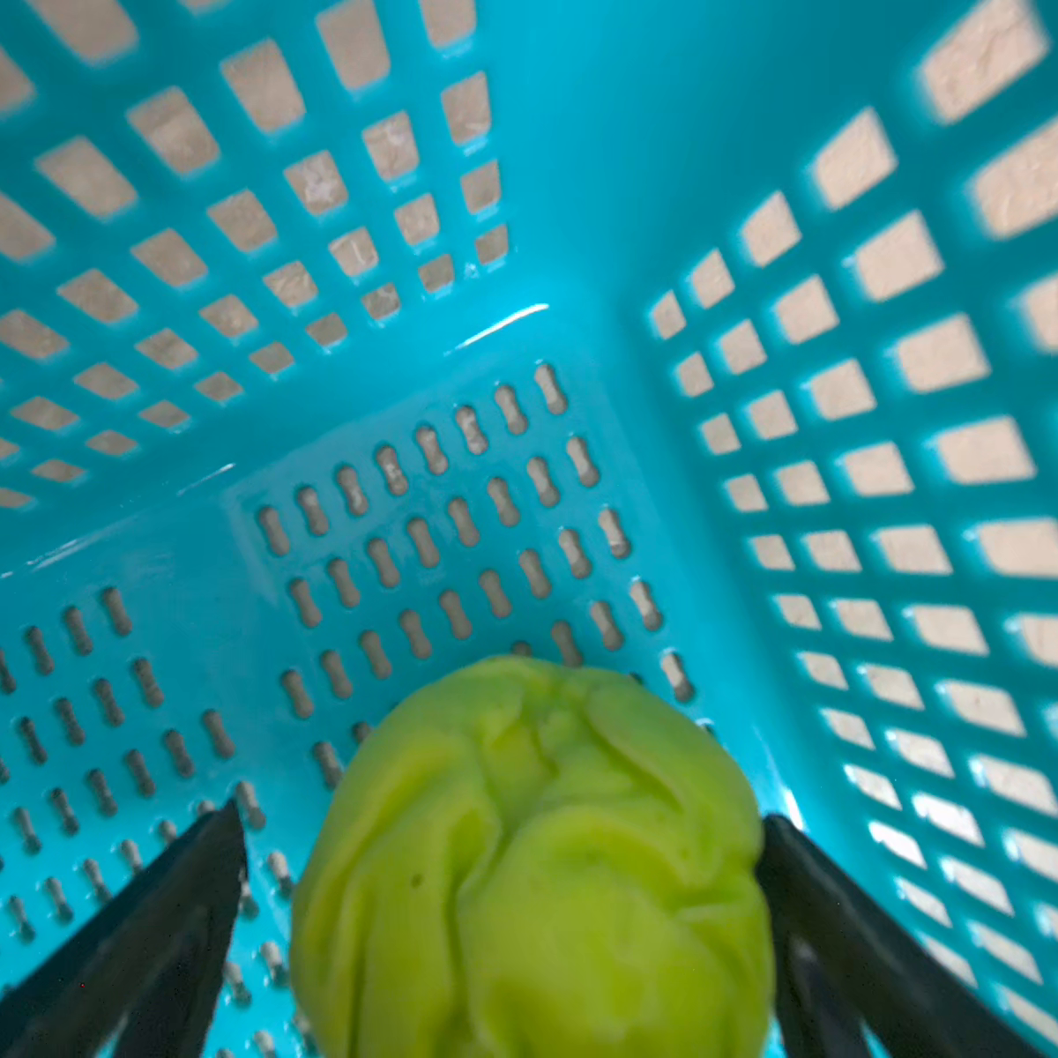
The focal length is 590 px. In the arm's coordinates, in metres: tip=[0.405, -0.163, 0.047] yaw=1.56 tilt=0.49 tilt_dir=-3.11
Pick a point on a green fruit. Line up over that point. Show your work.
Green fruit: pixel (532, 901)
Where the gripper would land: (491, 853)
Error right in the picture ~ 0.005 m
Error up in the picture ~ 0.009 m, after correcting for the viewing angle (in raw pixels, the point is below the landing spot)
Picture right, in the arm's axes = (cos(yaw), sin(yaw)) = (cos(1.56), sin(1.56)) = (0.011, 1.000)
Picture up, in the arm's axes = (-sin(yaw), cos(yaw)) = (-1.000, 0.011)
Move = error right * picture right + error up * picture up = 0.005 * (0.011, 1.000) + 0.009 * (-1.000, 0.011) = (-0.009, 0.005) m
Goal = tip + move = (0.405, -0.163) + (-0.009, 0.005) = (0.396, -0.158) m
Length of the move = sqrt((-0.009)**2 + 0.005**2) = 0.010 m
Lined up before moving (within 0.02 m)? 0.010 < 0.02, so yes
